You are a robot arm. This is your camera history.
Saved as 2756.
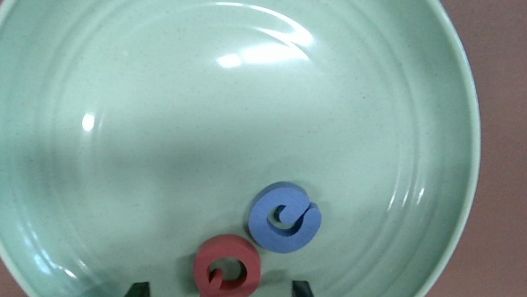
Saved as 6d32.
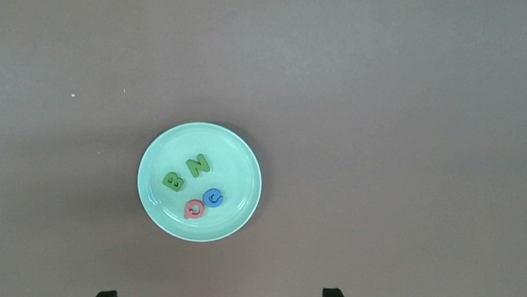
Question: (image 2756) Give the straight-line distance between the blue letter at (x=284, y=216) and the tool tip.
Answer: It measures 2.0 inches.

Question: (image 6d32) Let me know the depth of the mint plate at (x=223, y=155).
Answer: Somewhere near 22.3 inches.

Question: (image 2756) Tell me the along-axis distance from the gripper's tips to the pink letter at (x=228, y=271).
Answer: That'd be 0.2 inches.

